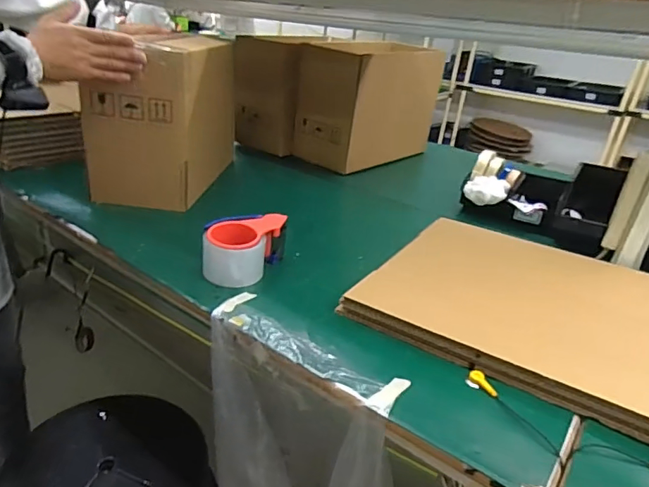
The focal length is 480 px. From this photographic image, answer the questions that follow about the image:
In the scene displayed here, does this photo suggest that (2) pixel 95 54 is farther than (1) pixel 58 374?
No

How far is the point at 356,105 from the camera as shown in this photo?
1.22 m

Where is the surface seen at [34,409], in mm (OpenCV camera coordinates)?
(-755, 431, 1196)

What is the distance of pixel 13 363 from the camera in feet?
3.49

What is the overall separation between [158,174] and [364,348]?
0.57 metres

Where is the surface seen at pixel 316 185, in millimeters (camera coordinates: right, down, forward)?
(-23, -152, 1260)

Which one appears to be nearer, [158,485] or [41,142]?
[158,485]

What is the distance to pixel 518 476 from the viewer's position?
45.3 cm

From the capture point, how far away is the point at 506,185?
109.4 centimetres

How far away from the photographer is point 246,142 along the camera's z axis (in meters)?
1.44

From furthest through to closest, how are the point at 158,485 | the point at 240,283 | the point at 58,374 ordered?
the point at 58,374
the point at 158,485
the point at 240,283

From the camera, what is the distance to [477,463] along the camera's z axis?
46.6 cm

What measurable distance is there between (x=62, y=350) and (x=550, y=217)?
1.21 m

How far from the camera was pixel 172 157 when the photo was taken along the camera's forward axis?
2.991 ft

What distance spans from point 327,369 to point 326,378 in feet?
0.04

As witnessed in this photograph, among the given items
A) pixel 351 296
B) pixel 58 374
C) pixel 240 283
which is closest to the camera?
pixel 351 296

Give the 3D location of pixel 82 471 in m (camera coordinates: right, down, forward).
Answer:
(-0.453, 0.427, 0.863)

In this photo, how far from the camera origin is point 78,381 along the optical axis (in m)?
1.28

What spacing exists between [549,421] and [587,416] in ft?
0.16

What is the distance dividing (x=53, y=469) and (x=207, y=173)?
0.66m

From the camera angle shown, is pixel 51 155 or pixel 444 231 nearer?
pixel 444 231

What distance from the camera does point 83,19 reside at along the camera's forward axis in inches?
40.22

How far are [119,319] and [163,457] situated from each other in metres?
0.50
